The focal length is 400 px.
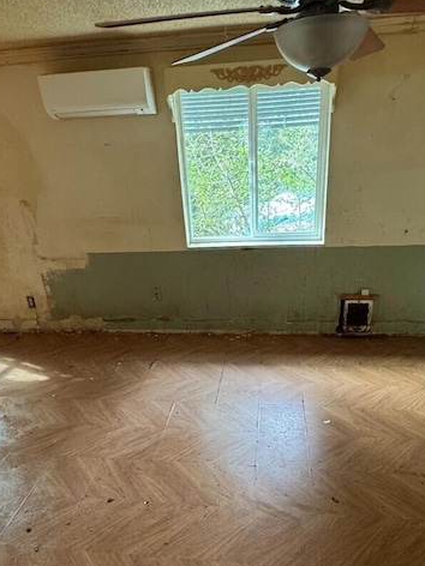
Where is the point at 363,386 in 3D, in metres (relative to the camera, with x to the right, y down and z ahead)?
(1.16, 0.82, 2.96)

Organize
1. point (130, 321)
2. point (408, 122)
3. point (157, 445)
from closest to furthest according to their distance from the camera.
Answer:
1. point (157, 445)
2. point (408, 122)
3. point (130, 321)

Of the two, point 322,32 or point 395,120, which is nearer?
point 322,32

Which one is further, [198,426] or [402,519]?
[198,426]

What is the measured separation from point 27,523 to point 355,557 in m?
1.61

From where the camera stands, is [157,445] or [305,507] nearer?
[305,507]

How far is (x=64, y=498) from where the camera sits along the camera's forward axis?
80.1 inches

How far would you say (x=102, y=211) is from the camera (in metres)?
3.91

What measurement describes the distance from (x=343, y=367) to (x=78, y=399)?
2156mm

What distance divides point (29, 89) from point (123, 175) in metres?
1.02

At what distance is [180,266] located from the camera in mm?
3909

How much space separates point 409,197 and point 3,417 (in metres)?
3.66

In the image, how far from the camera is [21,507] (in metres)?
1.99

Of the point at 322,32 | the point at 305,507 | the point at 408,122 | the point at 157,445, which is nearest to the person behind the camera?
the point at 322,32

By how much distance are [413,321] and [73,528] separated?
3287 mm

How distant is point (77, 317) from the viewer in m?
4.25

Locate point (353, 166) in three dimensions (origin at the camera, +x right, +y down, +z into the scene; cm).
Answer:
(117, -91, 348)

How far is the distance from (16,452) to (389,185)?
3473 millimetres

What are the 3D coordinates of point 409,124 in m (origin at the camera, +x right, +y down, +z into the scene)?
(1.56, -1.20, 3.36)

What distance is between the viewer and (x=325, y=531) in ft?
5.67

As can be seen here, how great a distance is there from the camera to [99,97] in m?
3.50

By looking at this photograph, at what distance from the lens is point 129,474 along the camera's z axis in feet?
7.16

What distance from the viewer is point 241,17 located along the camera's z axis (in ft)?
10.5
